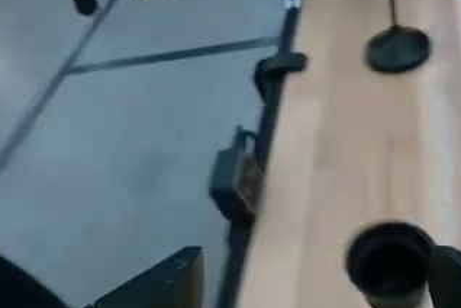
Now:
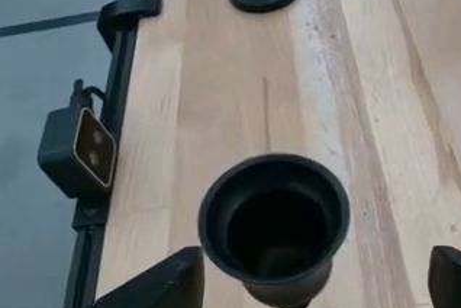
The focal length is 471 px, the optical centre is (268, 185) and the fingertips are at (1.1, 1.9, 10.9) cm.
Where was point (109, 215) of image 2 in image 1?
[251, 238]
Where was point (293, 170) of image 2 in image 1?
[407, 231]
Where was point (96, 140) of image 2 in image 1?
[250, 176]
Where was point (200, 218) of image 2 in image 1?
[344, 256]
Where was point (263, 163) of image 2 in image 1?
[386, 224]
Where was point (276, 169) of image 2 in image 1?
[394, 228]
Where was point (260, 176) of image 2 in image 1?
[384, 232]
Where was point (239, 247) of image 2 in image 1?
[368, 275]
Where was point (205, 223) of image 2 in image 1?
[347, 259]
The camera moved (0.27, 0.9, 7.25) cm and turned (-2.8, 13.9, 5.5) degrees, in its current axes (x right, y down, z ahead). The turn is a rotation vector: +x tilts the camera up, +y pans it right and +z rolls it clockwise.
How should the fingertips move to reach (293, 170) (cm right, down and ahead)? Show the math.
Same point in image 1: (407, 231)
Lens distortion: small
With the camera's turn undone = (407, 231) rotated by (2.8, -13.9, -5.5) degrees = (291, 199)
Parallax in y = 199 - 170 = 29 px
Pixels from centre = 199 - 185 = 14 px
Depth = (focal length * move down - pixels from centre * move ahead) / parallax = (471 * 0.9 - 14 * 7.25) / 29 = (423.9 - 101.5) / 29 = 322.4 / 29 = 11.1 cm
Right of the camera = (x - centre x) * depth / focal length = (293 - 268) * 11.1 / 471 = 0.6 cm
Down from the camera = (y - centre y) * depth / focal length = (170 - 185) * 11.1 / 471 = -0.4 cm
From the fingertips = (right, down, depth) - fingertips = (0.6, -0.4, 11.1) - (1.1, 1.9, 10.9) = (-0.5, -2.3, 0.2) cm
Between the fingers? no
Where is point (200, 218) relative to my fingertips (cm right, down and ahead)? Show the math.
Same point in image 1: (344, 256)
Lens distortion: small
With the camera's turn undone = (344, 256) rotated by (2.8, -13.9, -5.5) degrees = (234, 230)
Parallax in x = 234 - 200 = 34 px
Pixels from centre = 234 - 268 = -34 px
Depth = (focal length * move right - pixels from centre * move ahead) / parallax = (471 * 0.27 - (-34) * 7.25) / 34 = (127.17 - (-246.5)) / 34 = 373.67 / 34 = 11.0 cm
Right of the camera = (x - centre x) * depth / focal length = (200 - 268) * 11.0 / 471 = -1.6 cm
Down from the camera = (y - centre y) * depth / focal length = (218 - 185) * 11.0 / 471 = 0.8 cm
From the fingertips = (right, down, depth) - fingertips = (-1.6, 0.8, 11.0) - (1.1, 1.9, 10.9) = (-2.7, -1.1, 0.1) cm
Between the fingers? maybe
